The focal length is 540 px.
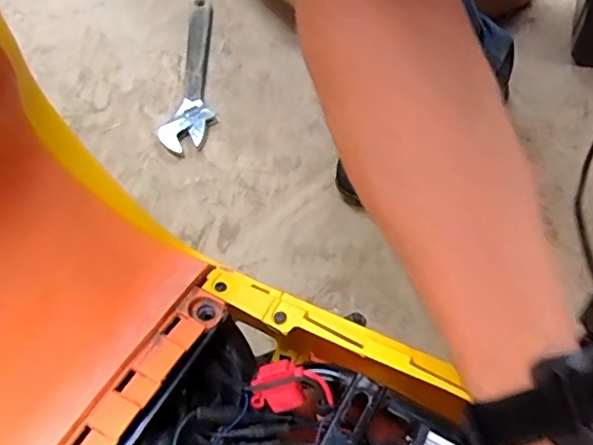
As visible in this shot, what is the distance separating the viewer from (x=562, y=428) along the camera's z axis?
0.637ft

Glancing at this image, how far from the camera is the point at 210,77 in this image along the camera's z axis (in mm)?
829

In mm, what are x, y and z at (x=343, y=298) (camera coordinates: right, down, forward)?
(58, 90, 643)

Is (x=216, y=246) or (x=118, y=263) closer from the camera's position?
(x=118, y=263)

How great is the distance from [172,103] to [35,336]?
0.574 m

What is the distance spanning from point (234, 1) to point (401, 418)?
74.5 cm

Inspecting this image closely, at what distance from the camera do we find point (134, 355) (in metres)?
0.360

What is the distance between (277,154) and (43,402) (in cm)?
48.4

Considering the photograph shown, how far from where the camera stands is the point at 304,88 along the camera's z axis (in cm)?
79.0

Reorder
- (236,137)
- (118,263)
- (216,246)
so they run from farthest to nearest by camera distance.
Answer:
(236,137) > (216,246) > (118,263)

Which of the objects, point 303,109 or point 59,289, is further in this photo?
point 303,109

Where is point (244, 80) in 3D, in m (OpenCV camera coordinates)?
(-0.074, -0.211, 0.834)

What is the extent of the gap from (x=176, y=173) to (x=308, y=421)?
47.5 cm

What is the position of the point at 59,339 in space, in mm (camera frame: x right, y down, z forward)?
(-132, 67, 327)

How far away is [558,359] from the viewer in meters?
0.204

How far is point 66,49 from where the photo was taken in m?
0.922

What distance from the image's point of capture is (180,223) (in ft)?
2.404

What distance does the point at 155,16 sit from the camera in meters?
0.919

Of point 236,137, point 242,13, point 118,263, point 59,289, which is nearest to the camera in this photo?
point 59,289

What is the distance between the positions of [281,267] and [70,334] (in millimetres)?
357

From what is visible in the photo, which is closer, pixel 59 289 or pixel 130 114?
pixel 59 289

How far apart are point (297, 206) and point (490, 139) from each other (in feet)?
1.592

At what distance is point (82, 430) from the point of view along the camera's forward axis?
0.340 metres
